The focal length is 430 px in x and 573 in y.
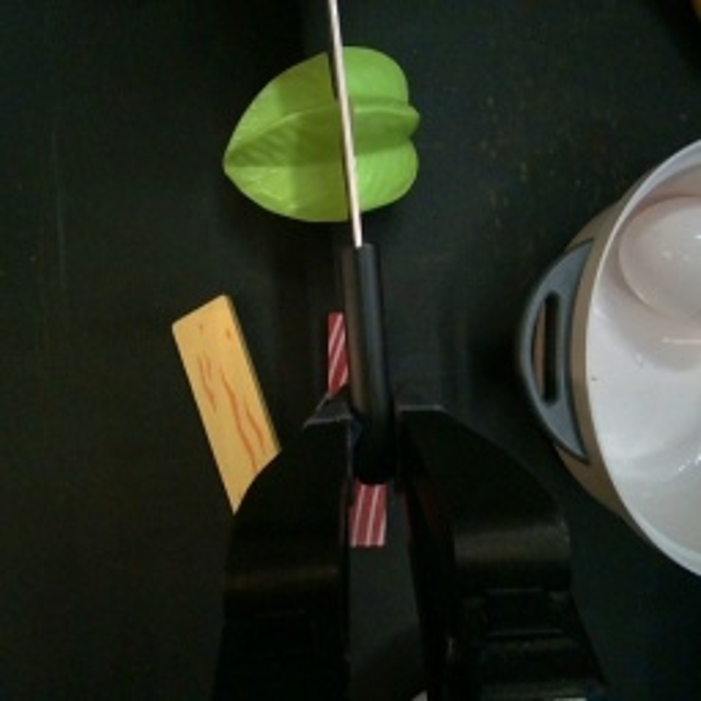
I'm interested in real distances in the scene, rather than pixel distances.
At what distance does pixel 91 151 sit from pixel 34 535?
135 mm

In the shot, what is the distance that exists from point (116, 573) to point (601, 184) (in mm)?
274

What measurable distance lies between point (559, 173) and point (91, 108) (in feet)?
0.757

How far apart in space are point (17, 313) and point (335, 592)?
202 mm

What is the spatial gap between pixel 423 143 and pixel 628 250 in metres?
0.100

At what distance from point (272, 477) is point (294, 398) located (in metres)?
0.117

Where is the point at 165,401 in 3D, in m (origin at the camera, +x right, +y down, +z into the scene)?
(-0.087, 0.018, 0.199)

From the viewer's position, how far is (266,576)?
70 millimetres

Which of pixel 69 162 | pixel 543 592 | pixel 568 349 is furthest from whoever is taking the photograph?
pixel 69 162

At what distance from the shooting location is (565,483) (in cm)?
21.0

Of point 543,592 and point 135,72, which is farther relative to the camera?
point 135,72

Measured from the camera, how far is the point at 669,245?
18.3 cm

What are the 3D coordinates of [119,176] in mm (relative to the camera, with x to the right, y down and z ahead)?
(-111, -61, 203)

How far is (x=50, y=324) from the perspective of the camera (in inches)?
7.78

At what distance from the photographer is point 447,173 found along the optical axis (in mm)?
213

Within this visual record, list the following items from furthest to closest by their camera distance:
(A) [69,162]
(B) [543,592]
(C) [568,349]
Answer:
(A) [69,162] → (C) [568,349] → (B) [543,592]

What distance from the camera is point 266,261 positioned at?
20.5cm

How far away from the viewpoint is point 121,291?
0.200 m

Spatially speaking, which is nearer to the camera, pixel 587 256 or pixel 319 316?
pixel 587 256

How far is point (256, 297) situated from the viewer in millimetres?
204

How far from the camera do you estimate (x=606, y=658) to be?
20.7cm

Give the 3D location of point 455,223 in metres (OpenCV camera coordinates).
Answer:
(0.051, -0.046, 0.212)

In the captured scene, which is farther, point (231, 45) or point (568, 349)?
point (231, 45)
